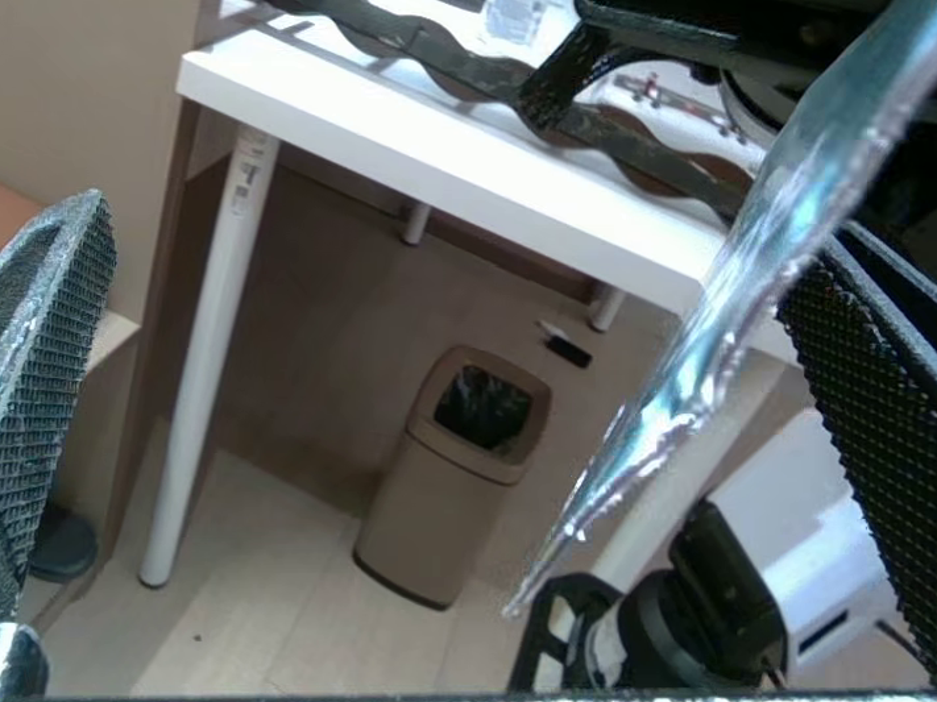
What is the real-world size of the bin at its longest? Tell me briefly. It's 35 cm long.
What's the bin's width? Tell me briefly. 15 cm
Would you say the bin or the white table is farther from the camera? Tell me briefly. It would be the bin.
Find the real distance, not the image one, between the white table and the bin. Tell me briefly. I get 52 cm.
